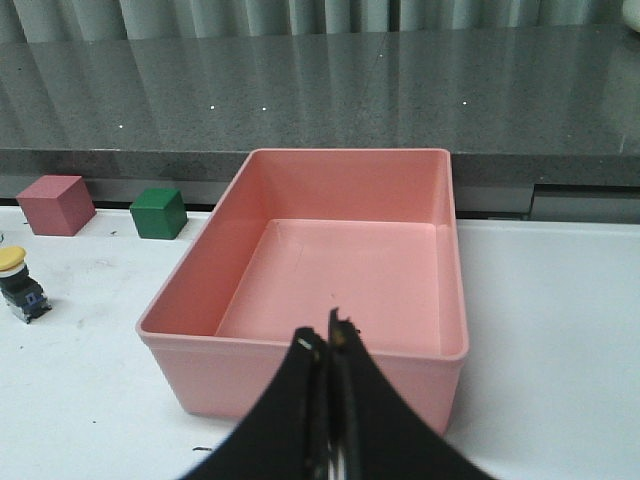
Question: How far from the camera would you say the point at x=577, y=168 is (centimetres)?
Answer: about 57.0 cm

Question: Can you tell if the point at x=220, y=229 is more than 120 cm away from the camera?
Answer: no

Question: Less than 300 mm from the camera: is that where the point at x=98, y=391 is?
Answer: no

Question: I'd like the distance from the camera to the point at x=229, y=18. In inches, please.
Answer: about 47.8 in

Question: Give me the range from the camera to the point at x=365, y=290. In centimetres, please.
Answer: about 53.0 cm

